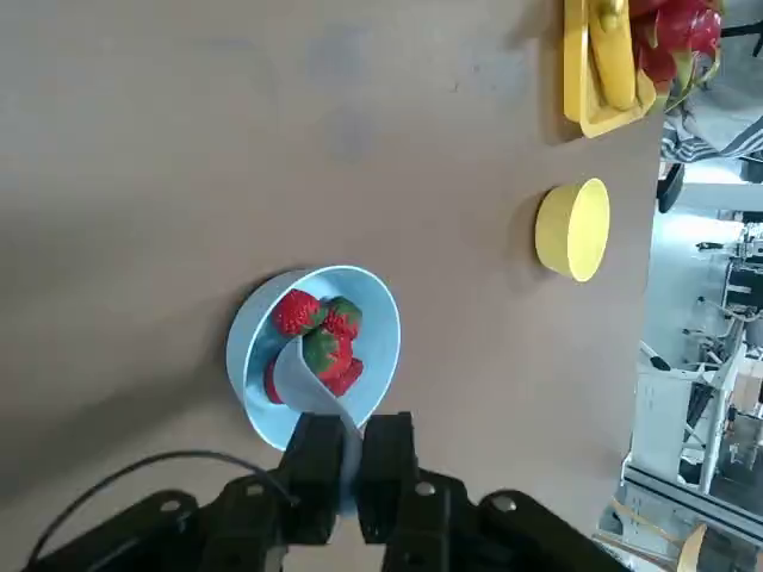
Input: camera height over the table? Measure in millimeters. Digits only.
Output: 258
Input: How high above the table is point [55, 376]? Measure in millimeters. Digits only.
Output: 0
